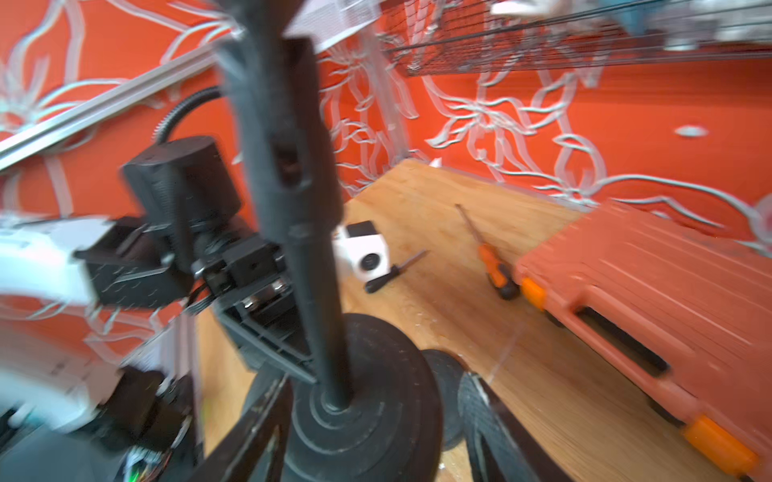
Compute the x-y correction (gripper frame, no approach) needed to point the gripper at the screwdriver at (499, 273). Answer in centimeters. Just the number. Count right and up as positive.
18.5, -14.8
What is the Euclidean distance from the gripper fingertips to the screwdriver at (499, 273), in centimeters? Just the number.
37.2
